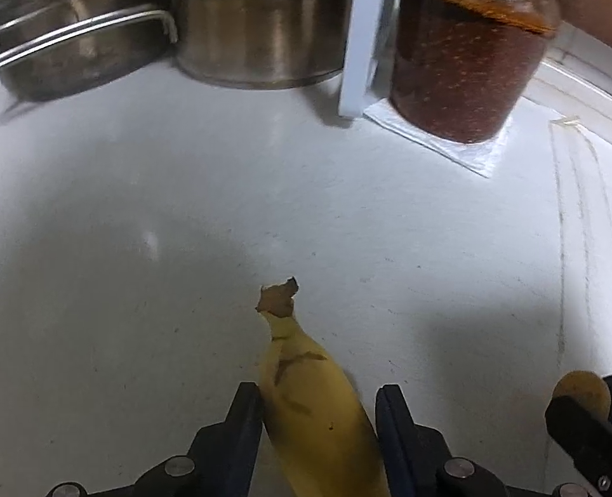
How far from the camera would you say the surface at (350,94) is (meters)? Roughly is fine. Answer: I'd estimate 0.21 meters.
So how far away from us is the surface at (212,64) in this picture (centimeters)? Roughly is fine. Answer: About 26 centimeters from the camera.
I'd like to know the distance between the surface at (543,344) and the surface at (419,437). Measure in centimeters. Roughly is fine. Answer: Around 11 centimeters, point to point.
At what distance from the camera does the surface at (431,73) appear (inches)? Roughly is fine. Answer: Looks like 8 inches.
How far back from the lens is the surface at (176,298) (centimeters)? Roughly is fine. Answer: It's 16 centimeters away.
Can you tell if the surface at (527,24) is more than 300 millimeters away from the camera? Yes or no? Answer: No.
